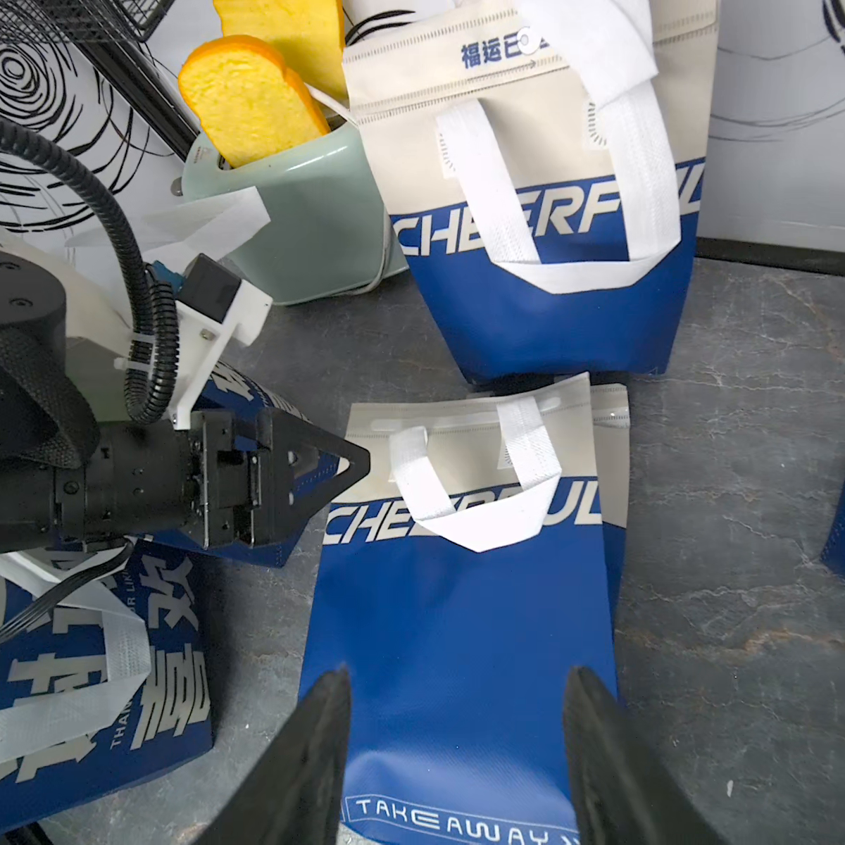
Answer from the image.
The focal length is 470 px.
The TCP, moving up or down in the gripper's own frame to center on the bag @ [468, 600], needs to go 12.0 cm down.
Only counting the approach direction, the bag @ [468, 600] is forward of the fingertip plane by 13.8 cm.
